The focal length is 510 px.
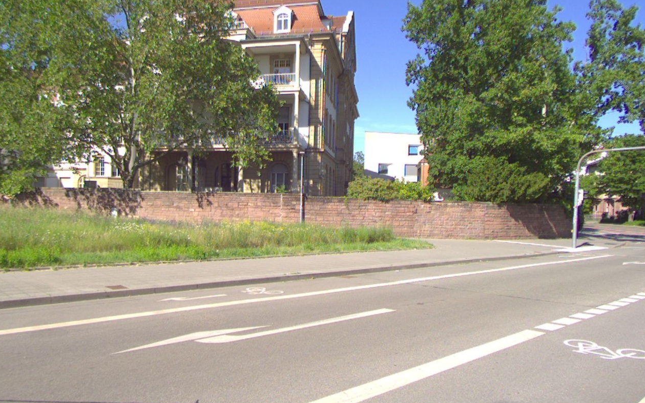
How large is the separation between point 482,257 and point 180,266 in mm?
11784

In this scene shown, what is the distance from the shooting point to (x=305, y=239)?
1958 centimetres

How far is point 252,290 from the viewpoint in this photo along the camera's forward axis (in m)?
10.2

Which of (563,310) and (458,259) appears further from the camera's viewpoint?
(458,259)

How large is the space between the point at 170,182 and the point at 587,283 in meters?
37.6

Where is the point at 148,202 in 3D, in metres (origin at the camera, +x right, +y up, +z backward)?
(-10.97, -0.02, -30.89)

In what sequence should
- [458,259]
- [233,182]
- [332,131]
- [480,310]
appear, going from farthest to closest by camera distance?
[332,131], [233,182], [458,259], [480,310]

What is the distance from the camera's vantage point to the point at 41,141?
3216cm

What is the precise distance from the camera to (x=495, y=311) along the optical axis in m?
8.74

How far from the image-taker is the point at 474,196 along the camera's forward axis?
134 feet

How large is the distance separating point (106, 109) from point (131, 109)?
14.7ft

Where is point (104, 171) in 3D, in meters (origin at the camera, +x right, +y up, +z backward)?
(-29.18, 3.90, -65.22)

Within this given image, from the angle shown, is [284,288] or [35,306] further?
[284,288]

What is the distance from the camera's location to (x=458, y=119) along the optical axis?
135 ft

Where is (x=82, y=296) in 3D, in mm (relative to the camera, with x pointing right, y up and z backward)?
(-4222, -1612, -8437)

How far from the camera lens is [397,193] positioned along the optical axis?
3123 centimetres

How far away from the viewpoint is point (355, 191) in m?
31.3

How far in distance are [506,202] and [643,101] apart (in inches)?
382

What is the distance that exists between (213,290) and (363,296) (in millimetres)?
2935

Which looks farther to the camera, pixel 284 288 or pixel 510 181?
pixel 510 181

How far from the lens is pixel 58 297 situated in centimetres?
814

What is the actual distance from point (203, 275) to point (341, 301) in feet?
11.8

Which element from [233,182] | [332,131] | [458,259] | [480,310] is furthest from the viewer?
[332,131]
